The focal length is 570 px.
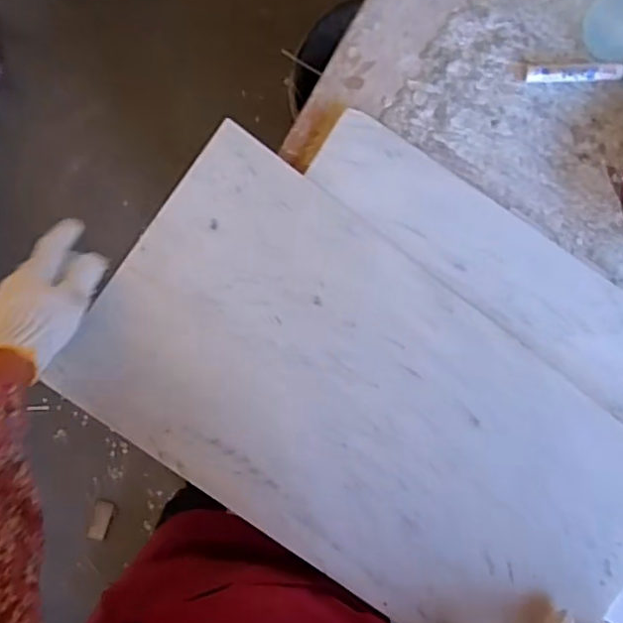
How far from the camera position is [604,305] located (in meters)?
0.60

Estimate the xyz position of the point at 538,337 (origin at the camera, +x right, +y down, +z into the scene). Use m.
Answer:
(0.239, 0.031, 0.588)

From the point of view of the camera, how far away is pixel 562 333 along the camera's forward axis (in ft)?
1.94

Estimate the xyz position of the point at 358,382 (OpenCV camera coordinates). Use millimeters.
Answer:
(49, 75, 568)

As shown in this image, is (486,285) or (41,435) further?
(41,435)

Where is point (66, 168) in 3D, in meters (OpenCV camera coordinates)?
(-0.556, -0.310, 1.422)

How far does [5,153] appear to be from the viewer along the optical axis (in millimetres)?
1440

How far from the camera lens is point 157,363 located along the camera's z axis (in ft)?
1.84

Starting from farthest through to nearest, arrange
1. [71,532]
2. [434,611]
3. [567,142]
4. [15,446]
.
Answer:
[71,532] → [567,142] → [434,611] → [15,446]

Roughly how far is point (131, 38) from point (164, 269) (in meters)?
1.05

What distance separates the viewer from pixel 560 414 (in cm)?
57.5

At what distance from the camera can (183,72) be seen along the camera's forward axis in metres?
1.47

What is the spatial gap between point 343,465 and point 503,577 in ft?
0.69

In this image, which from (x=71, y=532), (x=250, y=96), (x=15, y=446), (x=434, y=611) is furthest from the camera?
(x=250, y=96)

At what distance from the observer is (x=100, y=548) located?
4.404 feet

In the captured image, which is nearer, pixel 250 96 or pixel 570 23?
pixel 570 23

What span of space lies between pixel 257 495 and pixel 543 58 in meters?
0.54

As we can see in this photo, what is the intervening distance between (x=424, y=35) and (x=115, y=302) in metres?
0.41

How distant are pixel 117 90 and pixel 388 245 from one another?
1.05 m

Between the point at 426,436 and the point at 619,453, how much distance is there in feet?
0.71

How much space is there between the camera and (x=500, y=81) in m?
0.63

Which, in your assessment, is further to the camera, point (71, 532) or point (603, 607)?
point (71, 532)

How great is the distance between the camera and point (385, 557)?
21.62 inches
